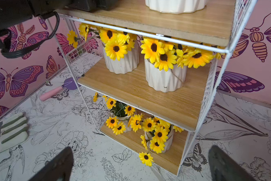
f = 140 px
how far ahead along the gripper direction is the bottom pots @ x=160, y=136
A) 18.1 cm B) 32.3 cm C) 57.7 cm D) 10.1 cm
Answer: A) 18.1 cm
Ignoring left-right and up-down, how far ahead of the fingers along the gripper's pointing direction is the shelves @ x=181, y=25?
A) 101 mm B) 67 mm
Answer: A) 101 mm
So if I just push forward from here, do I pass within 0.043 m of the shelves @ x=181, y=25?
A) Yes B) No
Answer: B) No
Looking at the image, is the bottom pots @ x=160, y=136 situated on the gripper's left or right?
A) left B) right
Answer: B) right
